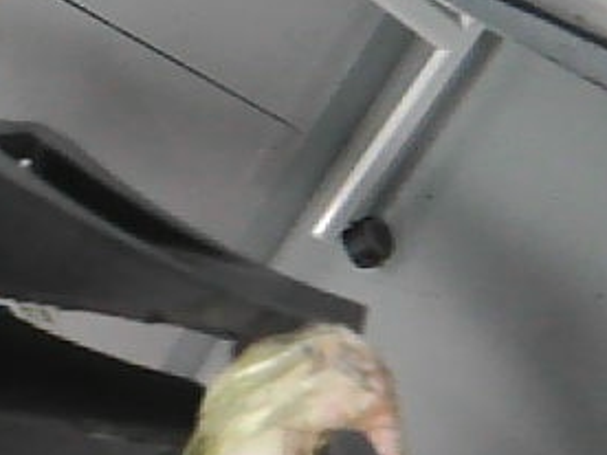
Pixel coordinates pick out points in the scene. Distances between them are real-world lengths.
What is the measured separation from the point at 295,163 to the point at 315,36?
0.170 meters

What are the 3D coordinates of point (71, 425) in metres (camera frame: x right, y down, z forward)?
(-0.037, 0.032, 0.172)

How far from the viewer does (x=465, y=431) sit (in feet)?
3.993

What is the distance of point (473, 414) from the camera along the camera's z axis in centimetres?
121.5

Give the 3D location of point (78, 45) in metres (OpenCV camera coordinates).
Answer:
(-0.231, -0.187, 1.091)

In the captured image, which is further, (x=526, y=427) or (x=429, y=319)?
(x=429, y=319)

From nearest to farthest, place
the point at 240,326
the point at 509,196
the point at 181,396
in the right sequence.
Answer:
the point at 240,326, the point at 181,396, the point at 509,196

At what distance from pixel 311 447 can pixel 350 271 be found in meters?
1.263

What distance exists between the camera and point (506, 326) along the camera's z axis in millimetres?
1219

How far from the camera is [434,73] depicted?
131.9cm

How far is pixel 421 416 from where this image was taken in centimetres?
125.8

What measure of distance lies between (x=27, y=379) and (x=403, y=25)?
47.02 inches

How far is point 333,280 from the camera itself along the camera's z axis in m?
1.392

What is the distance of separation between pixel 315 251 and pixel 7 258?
1264mm

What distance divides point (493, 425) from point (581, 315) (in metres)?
0.153

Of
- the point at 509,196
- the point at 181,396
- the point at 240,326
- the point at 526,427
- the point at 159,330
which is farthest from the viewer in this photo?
the point at 509,196

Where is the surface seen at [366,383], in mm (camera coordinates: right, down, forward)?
(8, 19, 133)

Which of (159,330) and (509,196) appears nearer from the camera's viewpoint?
(159,330)

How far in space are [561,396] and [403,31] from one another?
47.9 cm

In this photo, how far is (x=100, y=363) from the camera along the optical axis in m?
0.183

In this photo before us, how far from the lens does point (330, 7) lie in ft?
4.104

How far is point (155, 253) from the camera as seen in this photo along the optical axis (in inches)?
6.45

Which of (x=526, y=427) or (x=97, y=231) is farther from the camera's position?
(x=526, y=427)
